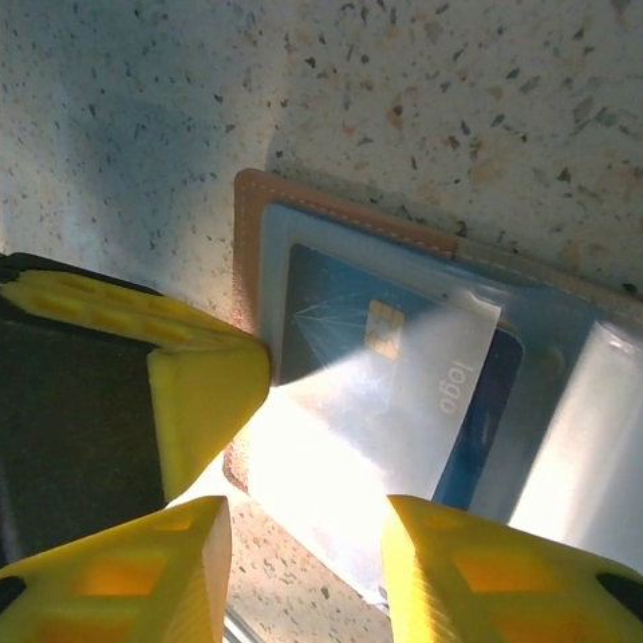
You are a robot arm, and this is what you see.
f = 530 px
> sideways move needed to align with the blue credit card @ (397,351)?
19 millimetres to the right, roughly.
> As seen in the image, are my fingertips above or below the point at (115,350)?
The fingertips appear below the point at (115,350) in the image.
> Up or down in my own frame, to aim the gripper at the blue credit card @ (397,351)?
You'd move up.
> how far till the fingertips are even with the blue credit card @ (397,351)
Close to 25 millimetres.
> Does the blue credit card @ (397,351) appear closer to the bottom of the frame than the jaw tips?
No.
